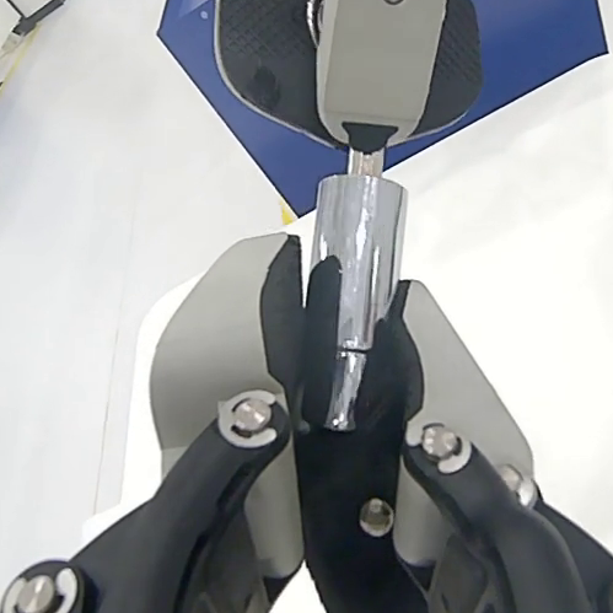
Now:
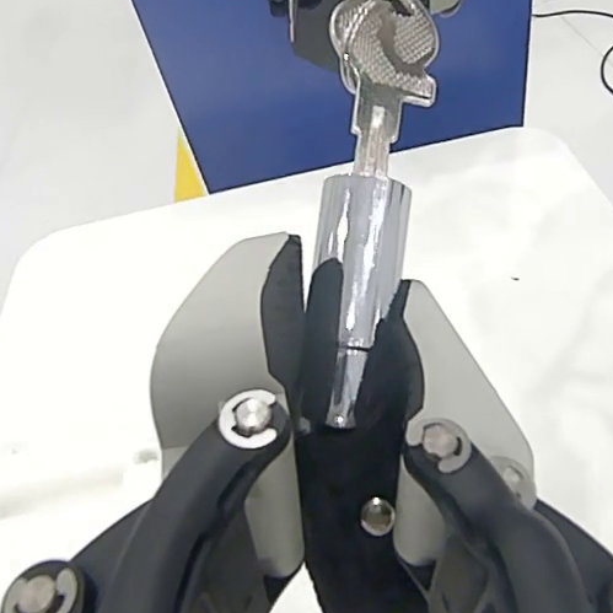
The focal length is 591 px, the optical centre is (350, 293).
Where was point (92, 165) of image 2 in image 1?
[205, 214]
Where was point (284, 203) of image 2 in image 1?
hidden
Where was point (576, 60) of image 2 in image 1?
out of view
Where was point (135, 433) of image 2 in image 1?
hidden
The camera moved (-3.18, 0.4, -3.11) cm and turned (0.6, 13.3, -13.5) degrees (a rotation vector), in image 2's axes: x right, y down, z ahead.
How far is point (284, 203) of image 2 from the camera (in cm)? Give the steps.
Match in image 1: hidden, so can't triangulate
Depth by eye ≈ 62.9 cm
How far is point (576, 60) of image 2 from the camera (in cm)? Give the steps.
Match in image 1: out of view, so can't triangulate
Depth by eye ≈ 190.5 cm
